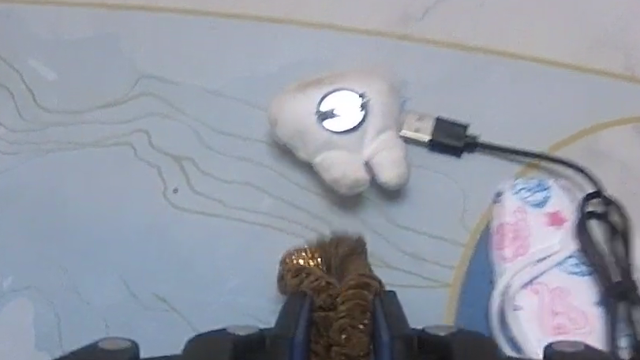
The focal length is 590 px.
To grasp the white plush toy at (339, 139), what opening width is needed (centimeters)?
4.8
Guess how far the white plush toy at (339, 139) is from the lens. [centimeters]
21.9
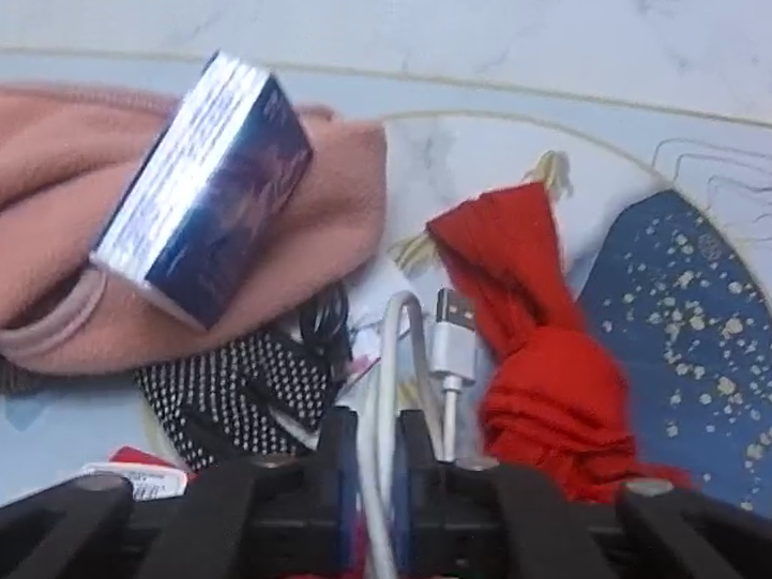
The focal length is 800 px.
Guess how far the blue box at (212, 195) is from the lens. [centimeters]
22.3
